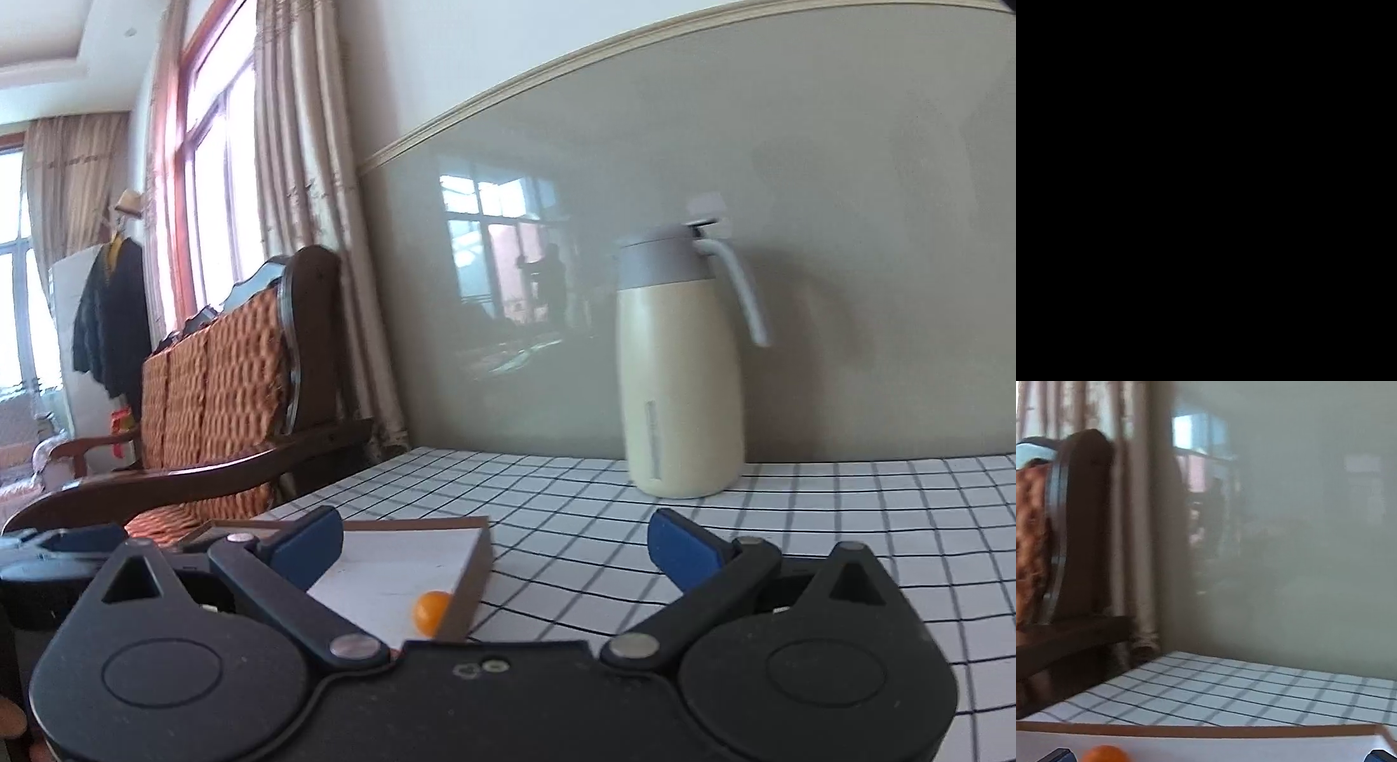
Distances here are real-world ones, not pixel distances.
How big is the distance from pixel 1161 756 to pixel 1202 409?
0.606m

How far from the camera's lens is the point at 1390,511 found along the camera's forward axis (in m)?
0.605

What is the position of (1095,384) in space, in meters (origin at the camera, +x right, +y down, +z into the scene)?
(-0.212, -0.369, 0.776)

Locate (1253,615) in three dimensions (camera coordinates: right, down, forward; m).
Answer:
(0.078, 0.072, 0.725)

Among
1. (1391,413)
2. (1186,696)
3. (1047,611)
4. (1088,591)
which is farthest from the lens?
(1088,591)

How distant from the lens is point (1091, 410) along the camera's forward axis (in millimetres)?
790

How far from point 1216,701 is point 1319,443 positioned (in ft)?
1.382

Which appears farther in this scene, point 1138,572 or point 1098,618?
point 1138,572

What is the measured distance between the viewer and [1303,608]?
0.680 m

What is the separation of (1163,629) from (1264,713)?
14.41 inches

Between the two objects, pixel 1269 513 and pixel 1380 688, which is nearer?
pixel 1380 688

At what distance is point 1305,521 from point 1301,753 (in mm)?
416

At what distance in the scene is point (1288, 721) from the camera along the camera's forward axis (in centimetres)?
45.8

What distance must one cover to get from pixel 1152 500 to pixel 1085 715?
44.8cm

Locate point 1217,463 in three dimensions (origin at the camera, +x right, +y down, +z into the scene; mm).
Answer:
(17, -189, 741)

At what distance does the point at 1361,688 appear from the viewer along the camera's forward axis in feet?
1.810

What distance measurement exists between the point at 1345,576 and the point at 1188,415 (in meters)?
0.397

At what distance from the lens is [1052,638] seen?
1.943 ft

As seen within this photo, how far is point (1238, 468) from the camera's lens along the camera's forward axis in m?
0.723

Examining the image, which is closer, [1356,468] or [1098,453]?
[1356,468]

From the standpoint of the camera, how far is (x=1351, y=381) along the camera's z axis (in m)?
0.620

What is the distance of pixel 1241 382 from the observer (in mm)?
711

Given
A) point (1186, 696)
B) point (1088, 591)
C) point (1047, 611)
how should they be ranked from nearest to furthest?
point (1186, 696) < point (1047, 611) < point (1088, 591)
